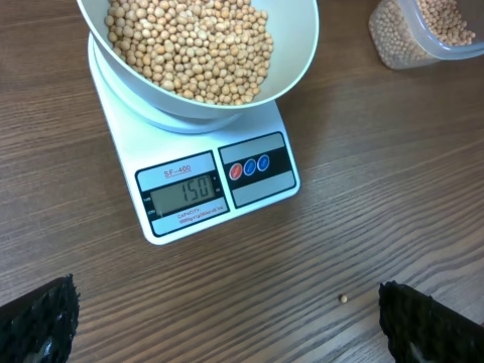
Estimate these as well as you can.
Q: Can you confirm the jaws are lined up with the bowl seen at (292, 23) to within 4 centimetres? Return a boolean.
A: False
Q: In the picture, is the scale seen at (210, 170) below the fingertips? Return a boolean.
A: False.
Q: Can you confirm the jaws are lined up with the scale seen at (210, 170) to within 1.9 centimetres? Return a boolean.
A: False
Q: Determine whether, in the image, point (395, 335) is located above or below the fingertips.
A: Below.
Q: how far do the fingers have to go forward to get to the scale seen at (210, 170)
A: About 18 centimetres.
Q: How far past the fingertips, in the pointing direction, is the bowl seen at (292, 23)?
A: About 22 centimetres.
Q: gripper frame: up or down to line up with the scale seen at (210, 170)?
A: Down.
